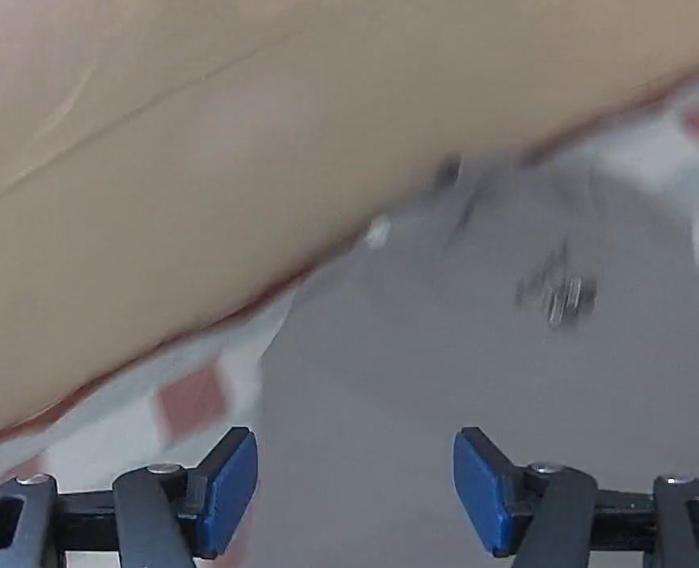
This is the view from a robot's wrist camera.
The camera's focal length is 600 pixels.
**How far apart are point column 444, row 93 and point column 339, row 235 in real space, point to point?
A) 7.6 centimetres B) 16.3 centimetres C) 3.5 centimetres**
B)

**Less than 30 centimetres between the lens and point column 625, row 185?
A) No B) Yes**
A)

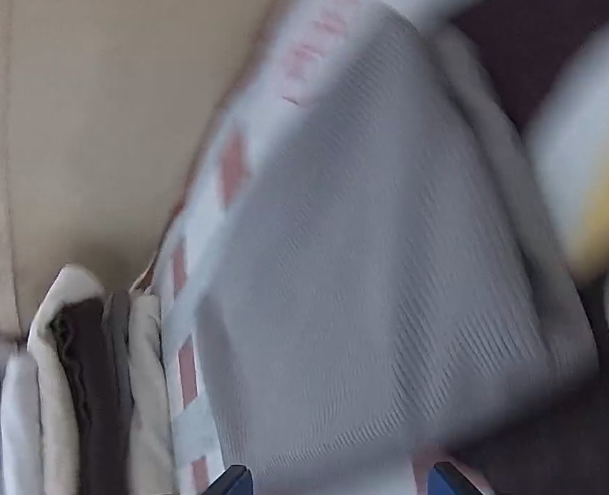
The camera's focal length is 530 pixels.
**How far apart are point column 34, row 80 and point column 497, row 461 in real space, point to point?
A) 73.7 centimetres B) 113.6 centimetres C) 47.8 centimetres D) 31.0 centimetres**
C)

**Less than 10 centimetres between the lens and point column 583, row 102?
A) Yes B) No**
B)

